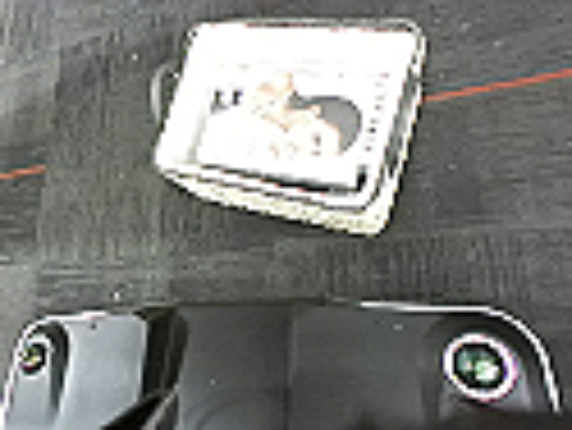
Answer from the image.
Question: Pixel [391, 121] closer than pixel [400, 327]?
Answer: no

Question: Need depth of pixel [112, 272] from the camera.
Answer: 846 mm

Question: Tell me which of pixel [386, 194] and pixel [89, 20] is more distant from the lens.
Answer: pixel [89, 20]

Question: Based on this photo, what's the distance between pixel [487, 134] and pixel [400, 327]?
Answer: 435 mm

